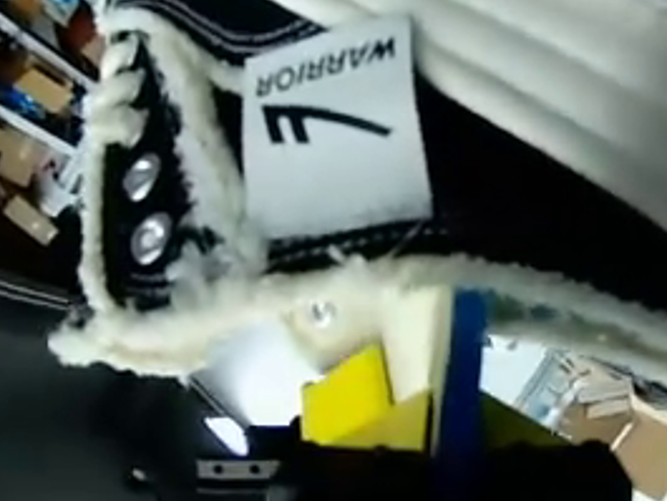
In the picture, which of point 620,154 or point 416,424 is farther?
point 416,424

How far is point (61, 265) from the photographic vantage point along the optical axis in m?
3.769

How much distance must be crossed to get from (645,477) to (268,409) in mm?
2820

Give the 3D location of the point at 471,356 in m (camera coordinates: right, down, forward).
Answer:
(0.024, 0.019, 0.091)

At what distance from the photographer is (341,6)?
0.309 ft

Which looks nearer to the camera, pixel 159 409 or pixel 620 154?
pixel 620 154

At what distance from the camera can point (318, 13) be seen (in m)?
0.097

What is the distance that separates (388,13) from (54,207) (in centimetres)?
322.3

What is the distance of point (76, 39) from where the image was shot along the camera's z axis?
95.75 inches

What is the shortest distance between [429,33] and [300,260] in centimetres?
4.6

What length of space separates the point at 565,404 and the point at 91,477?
336.3cm

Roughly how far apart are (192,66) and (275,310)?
0.065 metres

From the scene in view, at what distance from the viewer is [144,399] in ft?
13.777

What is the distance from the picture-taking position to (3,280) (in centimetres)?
340.4

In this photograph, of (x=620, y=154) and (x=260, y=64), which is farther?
(x=260, y=64)

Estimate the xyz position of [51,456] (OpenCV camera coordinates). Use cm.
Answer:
(-209.0, 149.7, 322.2)

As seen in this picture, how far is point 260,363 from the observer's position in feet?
12.822

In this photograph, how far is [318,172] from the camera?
94mm

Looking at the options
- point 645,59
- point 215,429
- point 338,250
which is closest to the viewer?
point 645,59

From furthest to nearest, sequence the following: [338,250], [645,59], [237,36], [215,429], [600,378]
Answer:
[215,429], [600,378], [237,36], [338,250], [645,59]

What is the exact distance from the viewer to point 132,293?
0.351ft

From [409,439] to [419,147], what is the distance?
5.0cm

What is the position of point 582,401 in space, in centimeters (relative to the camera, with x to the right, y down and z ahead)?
(75.5, 49.5, 148.0)
